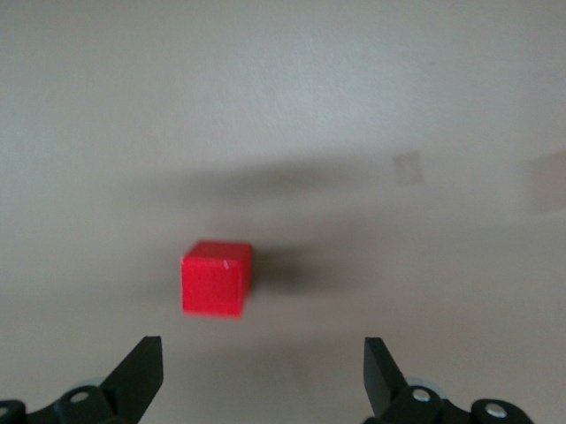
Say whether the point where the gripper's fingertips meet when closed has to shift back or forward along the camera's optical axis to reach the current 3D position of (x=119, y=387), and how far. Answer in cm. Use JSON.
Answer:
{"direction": "back", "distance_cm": 5.0}

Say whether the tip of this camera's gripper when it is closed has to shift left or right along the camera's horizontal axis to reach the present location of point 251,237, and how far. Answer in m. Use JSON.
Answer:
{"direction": "left", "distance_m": 0.022}

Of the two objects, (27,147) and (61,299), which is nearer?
(27,147)

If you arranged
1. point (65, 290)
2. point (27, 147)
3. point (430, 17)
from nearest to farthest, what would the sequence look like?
point (430, 17) < point (27, 147) < point (65, 290)

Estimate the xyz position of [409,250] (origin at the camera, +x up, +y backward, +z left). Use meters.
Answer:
(-0.032, -0.319, -0.116)

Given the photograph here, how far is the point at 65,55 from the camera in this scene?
0.954ft

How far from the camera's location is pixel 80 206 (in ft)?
1.05

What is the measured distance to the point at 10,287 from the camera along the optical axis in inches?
13.49

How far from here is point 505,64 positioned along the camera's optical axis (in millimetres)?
281

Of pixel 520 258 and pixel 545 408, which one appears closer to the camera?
pixel 520 258

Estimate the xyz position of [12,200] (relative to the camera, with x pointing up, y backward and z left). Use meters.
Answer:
(0.014, -0.322, 0.259)

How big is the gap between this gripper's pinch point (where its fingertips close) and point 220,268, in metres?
0.12

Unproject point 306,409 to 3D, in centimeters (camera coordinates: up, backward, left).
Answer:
(-20.6, -36.2, -2.2)

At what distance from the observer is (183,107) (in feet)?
0.97

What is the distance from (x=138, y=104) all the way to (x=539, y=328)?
431 mm

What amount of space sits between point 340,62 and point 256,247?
0.18 meters

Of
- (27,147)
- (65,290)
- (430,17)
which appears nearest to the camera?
(430,17)

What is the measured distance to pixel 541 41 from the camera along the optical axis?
0.28 meters

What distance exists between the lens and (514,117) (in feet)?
0.95

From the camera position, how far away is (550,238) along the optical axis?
31.2cm

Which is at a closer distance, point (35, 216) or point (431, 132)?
point (431, 132)

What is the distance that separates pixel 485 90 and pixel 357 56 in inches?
4.38

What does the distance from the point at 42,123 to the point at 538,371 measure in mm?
530

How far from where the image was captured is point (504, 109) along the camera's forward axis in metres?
0.29

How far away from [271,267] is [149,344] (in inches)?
7.61

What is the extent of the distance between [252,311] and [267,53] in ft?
0.78

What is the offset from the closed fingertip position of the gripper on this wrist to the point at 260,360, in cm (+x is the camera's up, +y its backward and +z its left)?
(-8.7, -18.7, 1.6)
